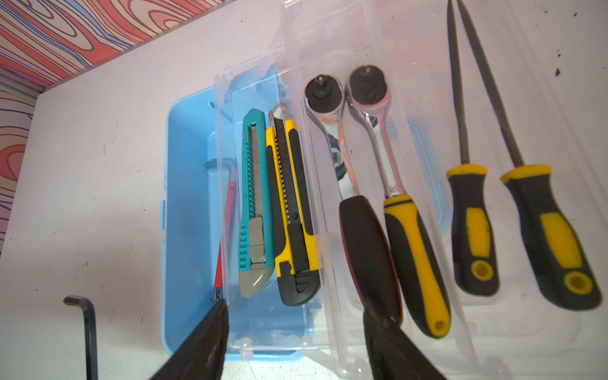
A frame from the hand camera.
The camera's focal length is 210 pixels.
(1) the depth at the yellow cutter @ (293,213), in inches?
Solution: 6.7 inches
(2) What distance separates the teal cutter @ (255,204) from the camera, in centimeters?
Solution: 19.0 centimeters
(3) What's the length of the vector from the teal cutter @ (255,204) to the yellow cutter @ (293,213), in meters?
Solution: 0.040 meters
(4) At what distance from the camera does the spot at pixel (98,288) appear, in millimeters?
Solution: 352 millimeters
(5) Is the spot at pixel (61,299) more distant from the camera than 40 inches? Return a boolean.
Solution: false
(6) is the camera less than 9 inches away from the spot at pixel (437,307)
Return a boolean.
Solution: true
